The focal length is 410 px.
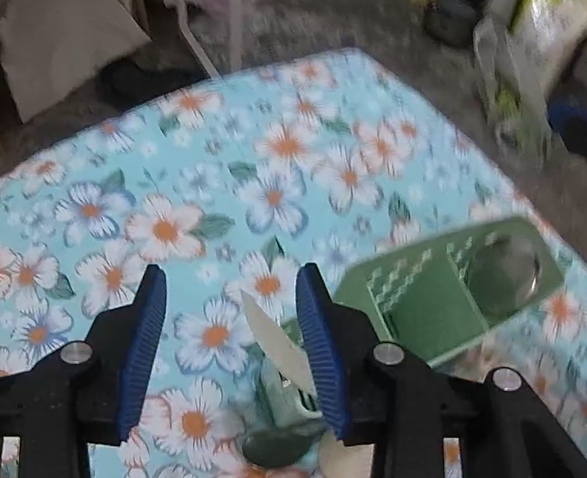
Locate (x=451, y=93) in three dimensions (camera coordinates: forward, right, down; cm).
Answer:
(132.4, 58.8, -49.6)

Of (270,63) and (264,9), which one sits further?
(264,9)

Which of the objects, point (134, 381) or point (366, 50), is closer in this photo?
point (134, 381)

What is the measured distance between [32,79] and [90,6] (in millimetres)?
310

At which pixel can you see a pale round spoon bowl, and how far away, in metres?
(344, 461), 0.255 metres

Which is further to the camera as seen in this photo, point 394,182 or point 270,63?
point 270,63

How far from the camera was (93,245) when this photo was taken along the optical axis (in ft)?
1.056

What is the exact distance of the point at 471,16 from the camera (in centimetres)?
141.1

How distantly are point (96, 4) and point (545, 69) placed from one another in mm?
1616

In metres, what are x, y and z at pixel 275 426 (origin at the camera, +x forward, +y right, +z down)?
(0.283, -0.009, 0.140)

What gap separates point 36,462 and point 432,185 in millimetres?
416

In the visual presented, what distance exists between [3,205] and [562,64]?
1698mm

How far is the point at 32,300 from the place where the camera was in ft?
0.979

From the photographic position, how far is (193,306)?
31.3 centimetres

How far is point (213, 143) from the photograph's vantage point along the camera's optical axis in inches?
15.34

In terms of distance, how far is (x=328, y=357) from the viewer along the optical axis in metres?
0.093

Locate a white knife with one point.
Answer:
[279, 345]

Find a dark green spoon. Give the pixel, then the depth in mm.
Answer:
(277, 449), 270 mm

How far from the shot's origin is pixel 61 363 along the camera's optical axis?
0.070 meters

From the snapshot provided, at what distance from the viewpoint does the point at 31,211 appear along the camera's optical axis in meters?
0.338

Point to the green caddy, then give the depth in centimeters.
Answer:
[443,297], 24.5 centimeters
